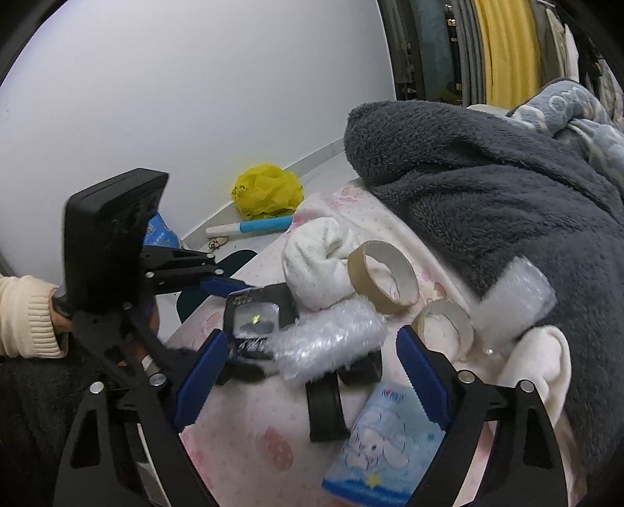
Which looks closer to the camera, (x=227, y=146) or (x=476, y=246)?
(x=476, y=246)

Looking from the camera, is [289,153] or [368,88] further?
[368,88]

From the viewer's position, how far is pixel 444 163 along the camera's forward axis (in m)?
0.188

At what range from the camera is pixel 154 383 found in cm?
6.3

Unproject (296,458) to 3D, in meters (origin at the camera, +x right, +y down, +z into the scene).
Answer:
(-0.009, 0.115, 0.107)

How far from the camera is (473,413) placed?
4.8cm

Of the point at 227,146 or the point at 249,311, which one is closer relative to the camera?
the point at 249,311

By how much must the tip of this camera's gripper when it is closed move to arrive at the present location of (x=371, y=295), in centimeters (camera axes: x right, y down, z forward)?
(3.8, -1.6, 2.4)

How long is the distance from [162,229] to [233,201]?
15.71 inches

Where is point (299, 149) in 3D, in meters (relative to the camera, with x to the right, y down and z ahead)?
(-0.073, -0.684, 1.331)

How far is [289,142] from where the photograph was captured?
125.8cm

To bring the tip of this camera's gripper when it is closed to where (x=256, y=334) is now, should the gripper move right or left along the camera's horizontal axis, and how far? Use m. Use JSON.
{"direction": "left", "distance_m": 0.038}

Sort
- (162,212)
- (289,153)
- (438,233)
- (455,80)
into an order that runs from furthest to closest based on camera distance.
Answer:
(455,80)
(289,153)
(162,212)
(438,233)

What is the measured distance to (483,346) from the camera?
0.123 meters

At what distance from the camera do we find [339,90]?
1325 millimetres

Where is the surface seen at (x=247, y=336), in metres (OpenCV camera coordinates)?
(-0.042, 0.049, 0.151)

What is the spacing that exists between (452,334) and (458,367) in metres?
0.027

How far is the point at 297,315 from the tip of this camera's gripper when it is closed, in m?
0.041

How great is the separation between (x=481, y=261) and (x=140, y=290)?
25.2cm

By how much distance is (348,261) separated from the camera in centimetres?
16.6

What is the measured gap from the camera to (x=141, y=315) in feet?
0.400

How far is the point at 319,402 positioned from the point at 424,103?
285mm

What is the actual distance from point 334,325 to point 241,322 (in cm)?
7.3

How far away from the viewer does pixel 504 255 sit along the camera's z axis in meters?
0.132

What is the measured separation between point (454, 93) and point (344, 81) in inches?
49.33

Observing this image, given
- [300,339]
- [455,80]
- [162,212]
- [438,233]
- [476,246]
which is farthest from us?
[455,80]

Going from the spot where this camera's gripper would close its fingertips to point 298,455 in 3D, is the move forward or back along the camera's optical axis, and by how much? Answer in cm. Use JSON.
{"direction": "back", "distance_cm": 2.1}
